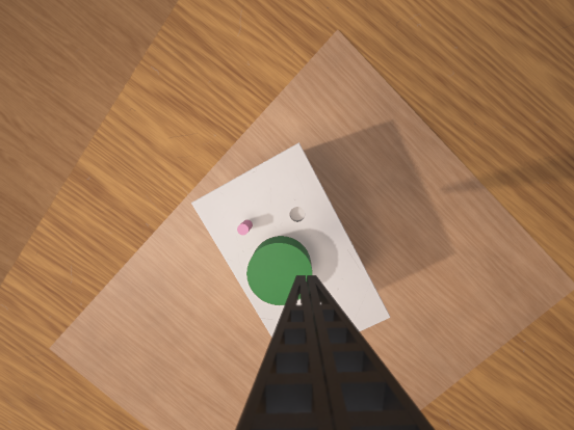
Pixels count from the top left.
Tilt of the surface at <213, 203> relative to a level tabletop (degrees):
0
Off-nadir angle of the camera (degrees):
11
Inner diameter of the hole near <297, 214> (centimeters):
1
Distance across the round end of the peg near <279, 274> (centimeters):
4
